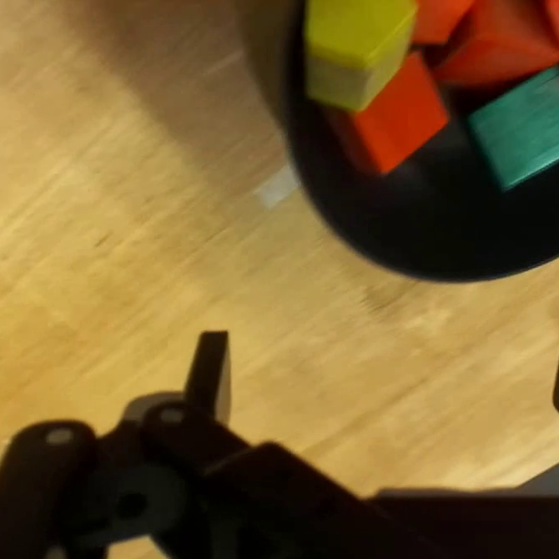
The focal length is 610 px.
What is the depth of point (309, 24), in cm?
20.5
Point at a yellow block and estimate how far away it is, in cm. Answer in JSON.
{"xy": [359, 42], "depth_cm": 20.5}
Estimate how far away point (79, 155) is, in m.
0.279
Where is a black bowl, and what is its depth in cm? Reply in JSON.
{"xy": [471, 243], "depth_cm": 27.7}
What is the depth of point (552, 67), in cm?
25.4
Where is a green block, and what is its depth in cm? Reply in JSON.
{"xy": [530, 125], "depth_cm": 26.3}
